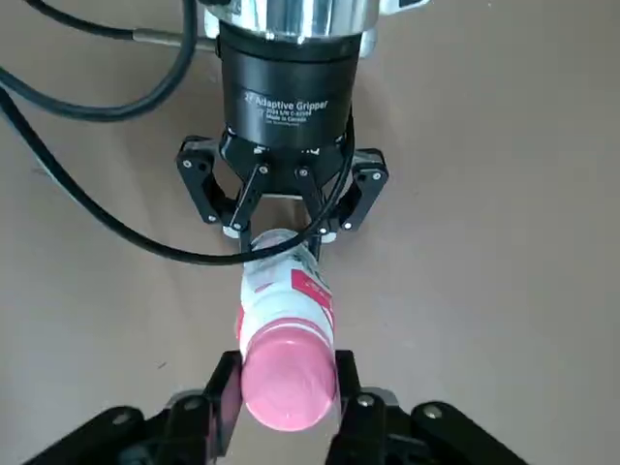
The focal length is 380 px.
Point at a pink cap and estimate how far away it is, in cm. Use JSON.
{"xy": [290, 384], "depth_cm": 14.4}
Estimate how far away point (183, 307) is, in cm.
34.6
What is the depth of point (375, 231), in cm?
34.3
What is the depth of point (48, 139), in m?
0.32
